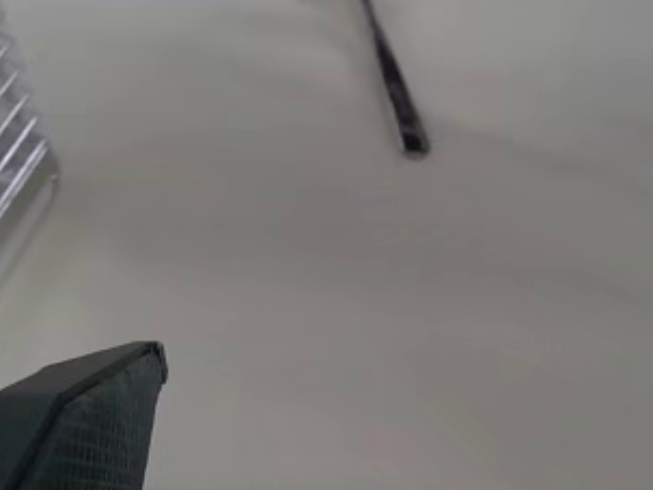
Which object, the surface at (18, 346) or the spoon seen at (399, 98), has more distance to the camera?
The spoon seen at (399, 98)
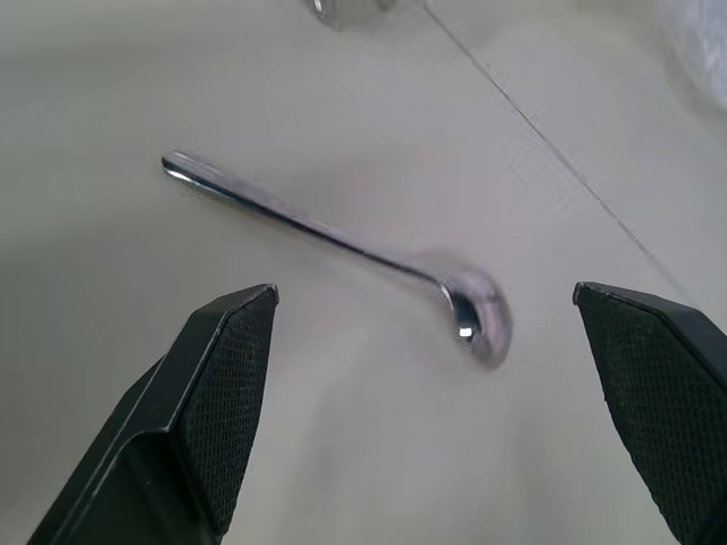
Which object, the surface at (659, 346) or the spoon seen at (340, 239), has more distance to the camera?
The spoon seen at (340, 239)
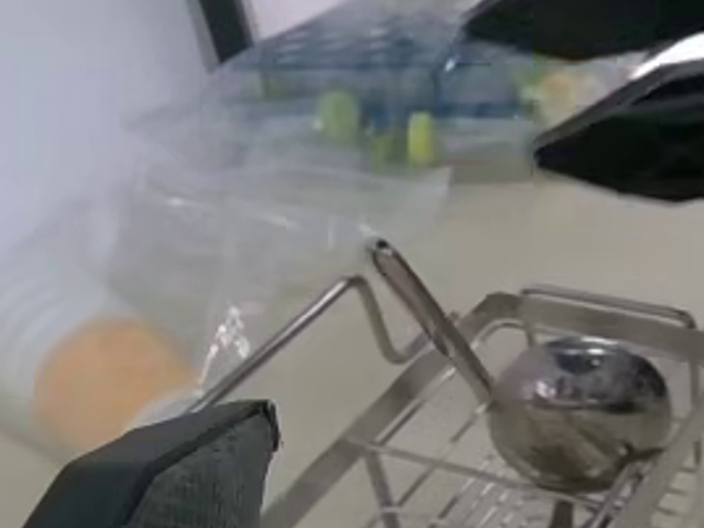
Which object, the surface at (6, 324) or the metal spoon seen at (581, 403), has more distance to the camera?
The surface at (6, 324)
